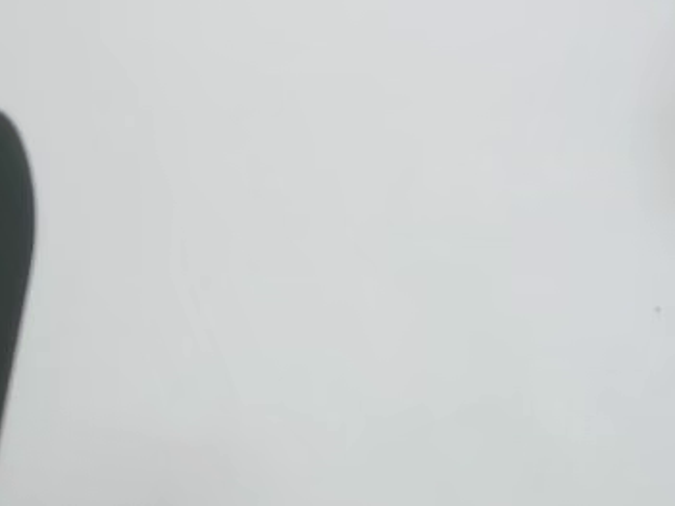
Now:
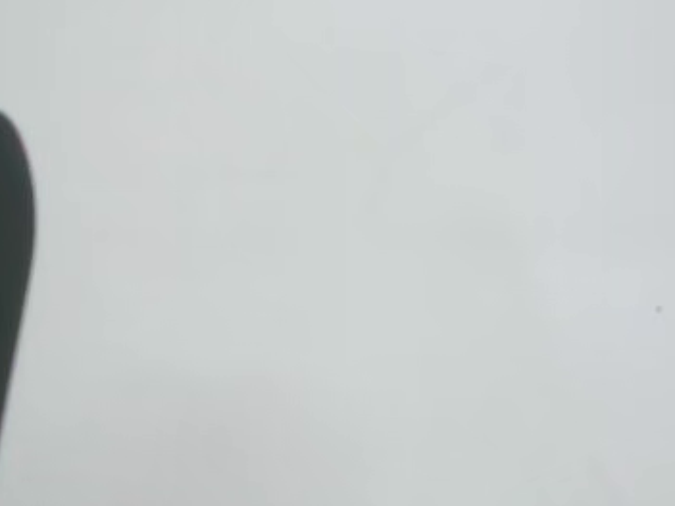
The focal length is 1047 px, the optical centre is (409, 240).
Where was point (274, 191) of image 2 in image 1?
[241, 196]
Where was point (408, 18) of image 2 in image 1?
[363, 43]
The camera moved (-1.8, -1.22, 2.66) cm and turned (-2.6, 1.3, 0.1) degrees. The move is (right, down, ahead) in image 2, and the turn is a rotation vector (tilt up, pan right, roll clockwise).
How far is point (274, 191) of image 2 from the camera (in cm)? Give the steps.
Same point in image 1: (241, 196)
Lens distortion: small
Without the rotation = (241, 196) rotated by (2.6, -1.3, -0.1) degrees = (216, 148)
Shift in x = 216 - 274 = -58 px
Pixels from centre = 216 - 409 = -193 px
Depth = (focal length * move right - pixels from centre * move ahead) / shift = (1047 * (-1.8) - (-193) * 2.66) / (-58) = (-1884.6 - (-513.38)) / (-58) = -1371.22 / (-58) = 23.6 cm
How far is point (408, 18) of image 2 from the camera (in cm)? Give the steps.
Same point in image 1: (363, 43)
Lens distortion: small
Without the rotation = (363, 43) rotated by (2.6, -1.3, -0.1) degrees = (338, -7)
Shift in x = 338 - 408 = -70 px
Pixels from centre = 338 - 409 = -71 px
Depth = (focal length * move right - pixels from centre * move ahead) / shift = (1047 * (-1.8) - (-71) * 2.66) / (-70) = (-1884.6 - (-188.86)) / (-70) = -1695.74 / (-70) = 24.2 cm
